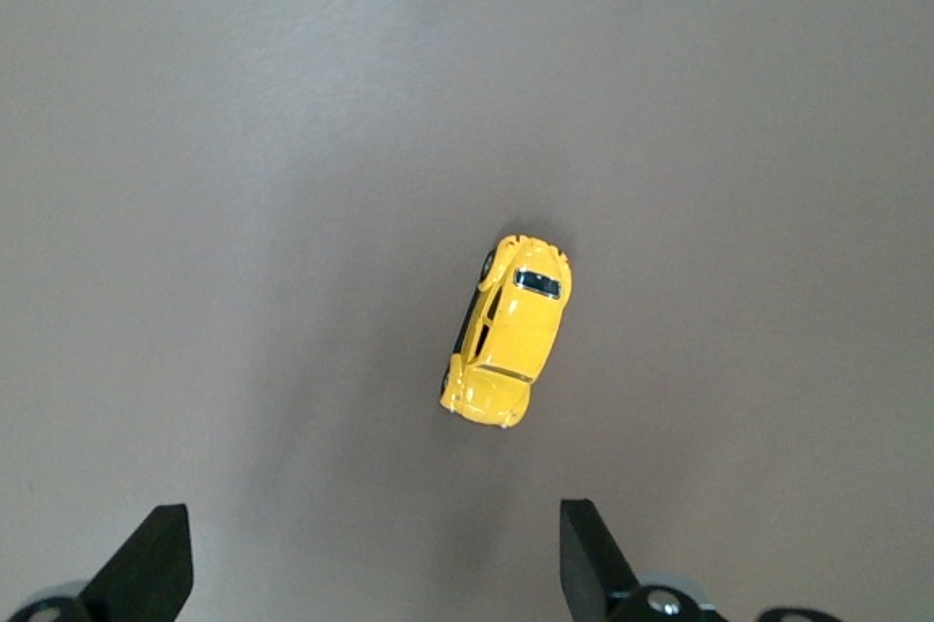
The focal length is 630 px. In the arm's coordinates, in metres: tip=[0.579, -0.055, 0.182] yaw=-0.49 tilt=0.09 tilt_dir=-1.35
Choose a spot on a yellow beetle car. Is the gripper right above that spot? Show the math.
Yellow beetle car: at (507, 336)
Where the gripper would land: (377, 327)
Offset right in the picture ≈ 0.067 m
Offset up in the picture ≈ 0.002 m
Picture right, in the arm's axes = (cos(yaw), sin(yaw)) = (cos(-0.49), sin(-0.49)) = (0.882, -0.471)
Picture up, in the arm's axes = (-sin(yaw), cos(yaw)) = (0.471, 0.882)
Move = offset right × picture right + offset up × picture up = 0.067 × (0.882, -0.471) + 0.002 × (0.471, 0.882) = (0.060, -0.030) m
Goal = tip + move = (0.579, -0.055) + (0.060, -0.030) = (0.639, -0.085) m
Length of the move = √(0.060² + (-0.030)²) = 0.067 m
Lined up (within 0.02 m)? 0.067 ≥ 0.02, so no
